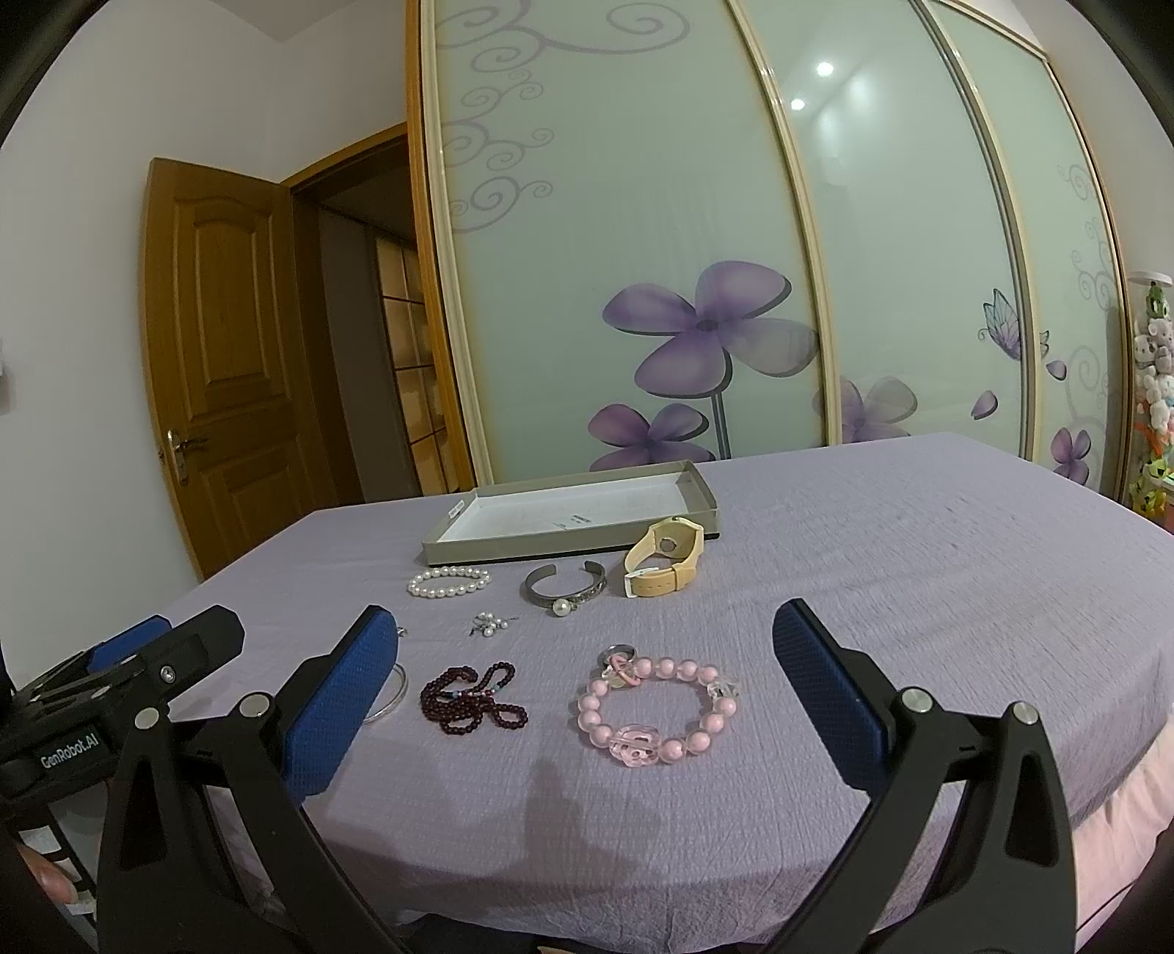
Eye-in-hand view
If the two objects were actually the same size, which would look smaller in the image, the beige watch or the pearl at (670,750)?
Answer: the beige watch
If someone wrongly assumed the pearl and the beige watch were equally far from the camera, would they overestimate or underestimate how big the pearl is compared with the beige watch?
Answer: overestimate
